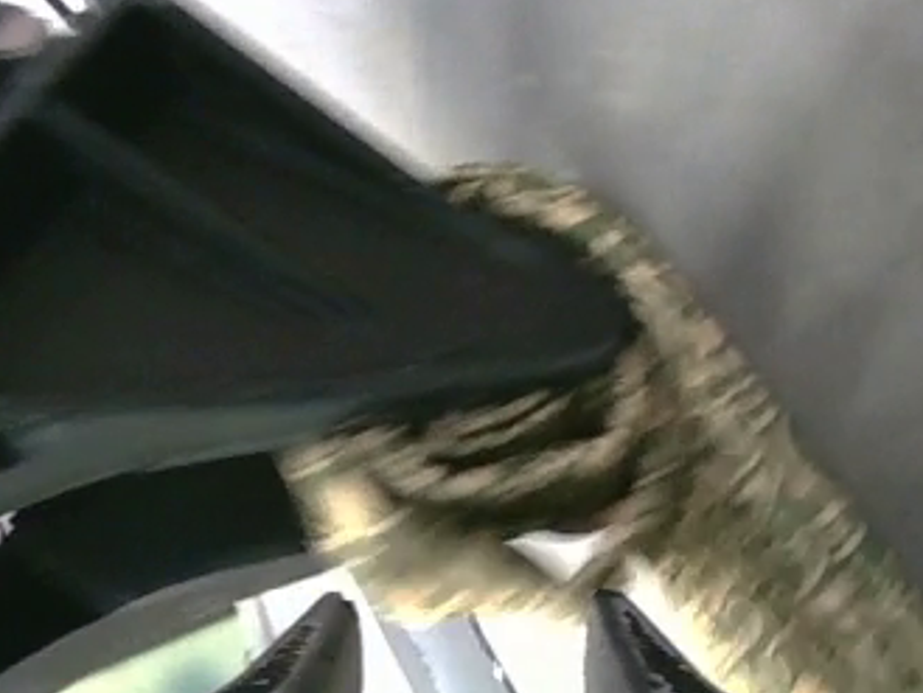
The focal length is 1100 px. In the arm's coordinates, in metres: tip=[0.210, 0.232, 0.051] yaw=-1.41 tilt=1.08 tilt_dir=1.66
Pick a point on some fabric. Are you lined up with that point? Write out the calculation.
Fabric: at (666, 455)
Going straight down, the gripper lands at: (479, 610)
Gap right in the image ≈ 0.003 m
Gap up in the image ≈ 0.020 m
Image right, in the arm's axes = (cos(yaw), sin(yaw)) = (cos(-1.41), sin(-1.41)) = (0.160, -0.987)
Image up, in the arm's axes = (-sin(yaw), cos(yaw)) = (0.987, 0.160)
Move = gap right × image right + gap up × image up = 0.003 × (0.160, -0.987) + 0.020 × (0.987, 0.160) = (0.020, 0.000) m
New position = tip + move = (0.210, 0.232) + (0.020, 0.000) = (0.230, 0.232) m
Distance to move = √(0.020² + 0.000²) = 0.02000 m
Lined up (within 0.02 m)? 0.02000 ≥ 0.02, so no
